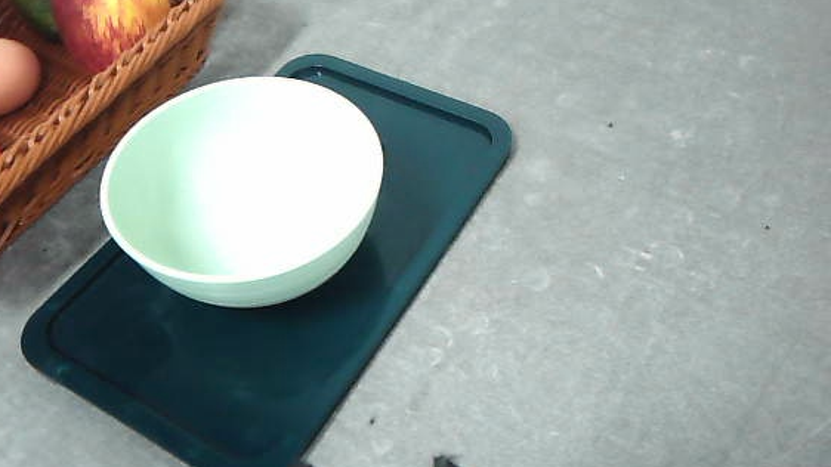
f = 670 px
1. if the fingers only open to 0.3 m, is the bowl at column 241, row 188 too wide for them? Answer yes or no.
No
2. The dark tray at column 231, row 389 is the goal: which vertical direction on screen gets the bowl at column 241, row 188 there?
Down
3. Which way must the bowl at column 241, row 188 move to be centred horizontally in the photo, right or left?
Right
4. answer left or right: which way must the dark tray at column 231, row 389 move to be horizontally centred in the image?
Right
